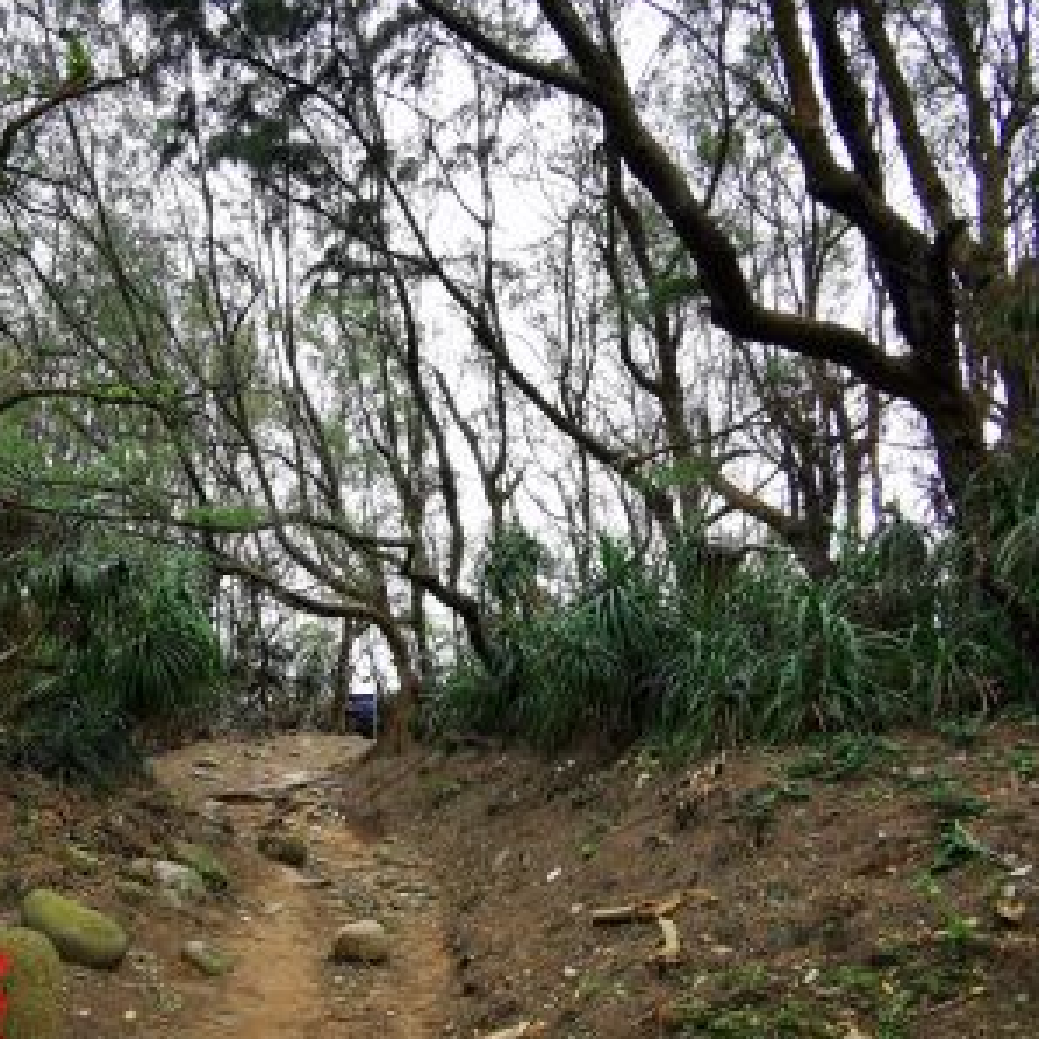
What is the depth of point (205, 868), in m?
6.379
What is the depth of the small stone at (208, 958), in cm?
503.5
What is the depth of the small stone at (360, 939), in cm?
542.2
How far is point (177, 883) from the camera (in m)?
5.953
